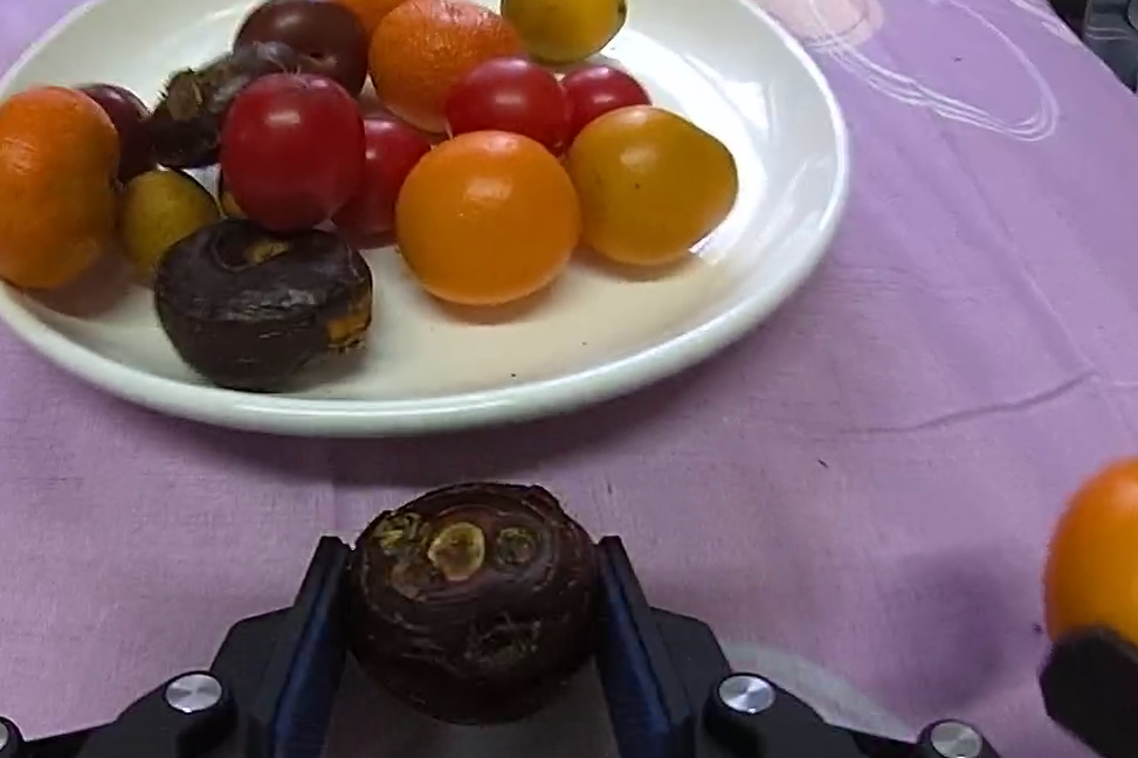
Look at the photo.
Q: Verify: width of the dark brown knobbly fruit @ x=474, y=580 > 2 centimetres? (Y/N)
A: Y
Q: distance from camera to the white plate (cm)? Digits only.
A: 22.2
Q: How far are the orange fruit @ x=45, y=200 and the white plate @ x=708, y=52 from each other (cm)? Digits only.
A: 21.0
